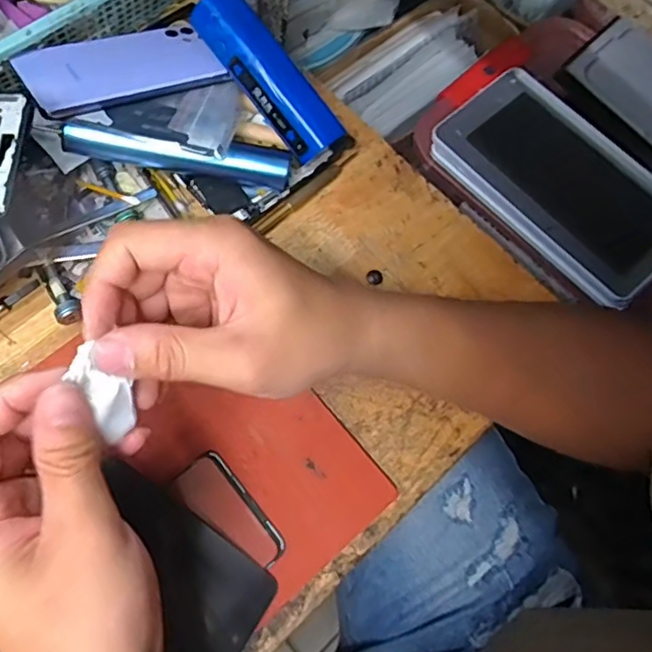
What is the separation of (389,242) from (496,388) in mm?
136

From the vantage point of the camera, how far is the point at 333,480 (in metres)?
0.374

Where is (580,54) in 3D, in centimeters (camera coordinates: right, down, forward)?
(18.6, -20.1, 44.3)

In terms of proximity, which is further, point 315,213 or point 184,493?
point 315,213

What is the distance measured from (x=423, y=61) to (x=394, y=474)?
39.5 cm

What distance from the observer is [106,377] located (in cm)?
24.9

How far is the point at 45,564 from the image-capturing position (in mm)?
219

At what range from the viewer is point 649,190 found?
1.504 feet

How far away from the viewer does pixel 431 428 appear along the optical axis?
393 mm

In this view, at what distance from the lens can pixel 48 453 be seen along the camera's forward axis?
0.758ft

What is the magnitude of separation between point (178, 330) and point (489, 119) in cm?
33.7

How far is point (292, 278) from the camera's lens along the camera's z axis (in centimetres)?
26.3

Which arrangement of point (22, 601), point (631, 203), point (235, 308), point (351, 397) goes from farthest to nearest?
point (631, 203)
point (351, 397)
point (235, 308)
point (22, 601)

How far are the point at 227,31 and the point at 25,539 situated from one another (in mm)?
321

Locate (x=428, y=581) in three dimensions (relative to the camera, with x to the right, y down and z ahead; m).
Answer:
(0.074, 0.189, 0.486)

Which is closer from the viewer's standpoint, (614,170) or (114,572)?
(114,572)

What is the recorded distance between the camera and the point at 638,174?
45.9cm

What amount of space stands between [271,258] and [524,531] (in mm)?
344

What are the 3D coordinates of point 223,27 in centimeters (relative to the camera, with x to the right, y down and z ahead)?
(-6.8, -20.0, 37.7)

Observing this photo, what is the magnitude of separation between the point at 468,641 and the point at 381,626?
71 millimetres

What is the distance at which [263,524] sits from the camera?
0.362 meters

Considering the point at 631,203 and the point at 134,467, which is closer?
the point at 134,467

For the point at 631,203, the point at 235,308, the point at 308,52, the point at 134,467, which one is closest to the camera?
the point at 235,308
